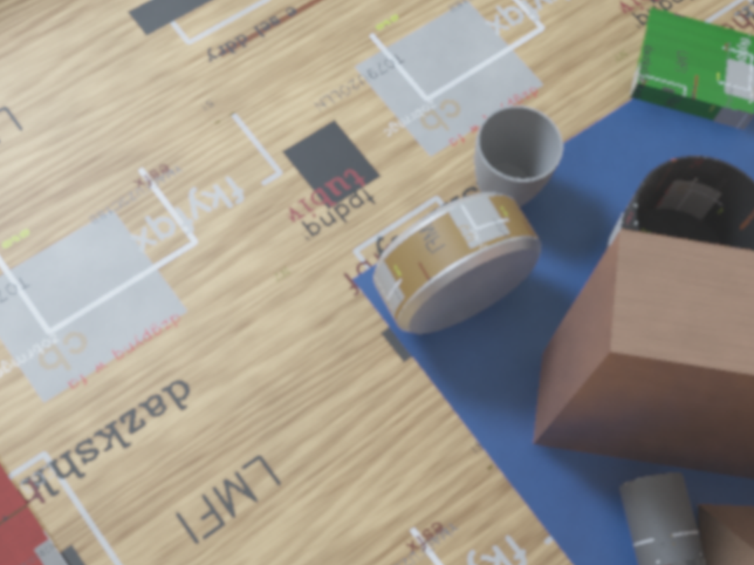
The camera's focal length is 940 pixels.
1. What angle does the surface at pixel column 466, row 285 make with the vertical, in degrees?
0 degrees
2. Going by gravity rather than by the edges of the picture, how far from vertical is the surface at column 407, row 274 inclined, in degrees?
38 degrees
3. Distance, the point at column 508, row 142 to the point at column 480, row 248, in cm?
12 centimetres
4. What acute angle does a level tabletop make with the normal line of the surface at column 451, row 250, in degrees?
73 degrees
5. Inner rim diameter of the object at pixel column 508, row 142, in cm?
4 centimetres
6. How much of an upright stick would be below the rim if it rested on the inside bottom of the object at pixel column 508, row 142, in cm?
5 centimetres
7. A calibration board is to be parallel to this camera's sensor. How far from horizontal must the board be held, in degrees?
24 degrees
